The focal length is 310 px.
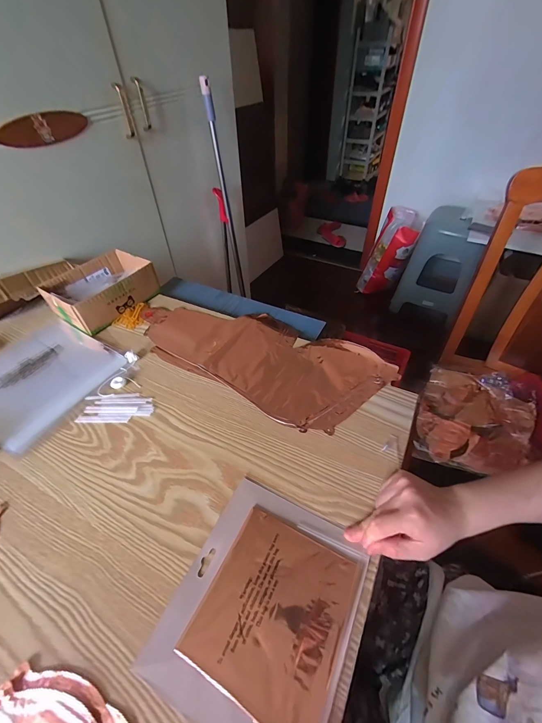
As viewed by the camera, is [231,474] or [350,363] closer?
[231,474]

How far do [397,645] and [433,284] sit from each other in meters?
2.020

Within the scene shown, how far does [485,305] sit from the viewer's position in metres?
1.739

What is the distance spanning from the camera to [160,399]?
48.5 cm

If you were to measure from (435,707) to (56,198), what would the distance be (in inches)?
41.00

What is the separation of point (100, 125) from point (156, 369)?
0.635m

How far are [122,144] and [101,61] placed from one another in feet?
0.518

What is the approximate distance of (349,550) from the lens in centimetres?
33.4

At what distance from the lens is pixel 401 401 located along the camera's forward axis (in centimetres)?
47.2

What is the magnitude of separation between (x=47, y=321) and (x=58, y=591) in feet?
1.676

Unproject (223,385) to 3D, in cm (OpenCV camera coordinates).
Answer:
(-7.8, 3.9, 50.1)

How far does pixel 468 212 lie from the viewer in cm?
173.8

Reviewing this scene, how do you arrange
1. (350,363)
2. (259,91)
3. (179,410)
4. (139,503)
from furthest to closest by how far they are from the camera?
(259,91) > (350,363) > (179,410) > (139,503)

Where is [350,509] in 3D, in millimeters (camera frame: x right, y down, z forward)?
(93, 176, 366)

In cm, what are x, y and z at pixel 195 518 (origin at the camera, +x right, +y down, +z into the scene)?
(-9.0, 18.7, 36.4)

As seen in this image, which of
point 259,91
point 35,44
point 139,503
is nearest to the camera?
point 139,503

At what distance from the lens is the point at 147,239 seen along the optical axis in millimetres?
933

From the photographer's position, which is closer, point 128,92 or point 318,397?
point 318,397

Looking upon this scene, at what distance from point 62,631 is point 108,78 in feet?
3.428

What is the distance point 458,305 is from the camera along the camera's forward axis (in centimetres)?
187.3

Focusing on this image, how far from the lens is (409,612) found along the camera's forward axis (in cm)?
39.8

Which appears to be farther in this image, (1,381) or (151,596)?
(1,381)

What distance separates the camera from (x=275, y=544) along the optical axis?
0.336 meters
